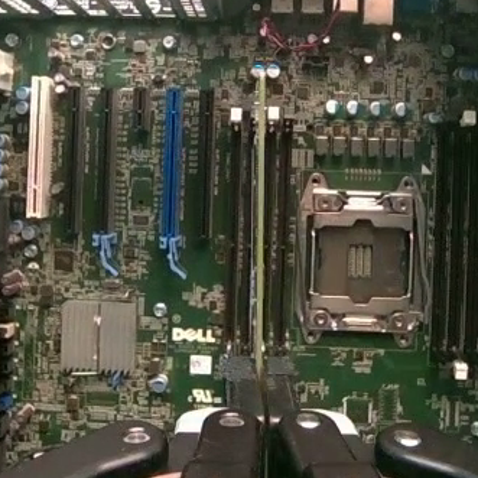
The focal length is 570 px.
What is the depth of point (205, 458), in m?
0.084
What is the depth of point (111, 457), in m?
0.081
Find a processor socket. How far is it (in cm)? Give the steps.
Pixel: (358, 285)
Endpoints: (357, 330), (363, 190)
Size in the image = √((363 − 357)² + (330 − 190)²) = 140 px
Real size ≈ 8.4 cm
Depth = focal length × real size / size in the image = 570 × 8.4 / 140 = 34.2 cm
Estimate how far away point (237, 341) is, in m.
0.345
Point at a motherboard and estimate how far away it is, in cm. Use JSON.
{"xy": [169, 155], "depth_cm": 34.6}
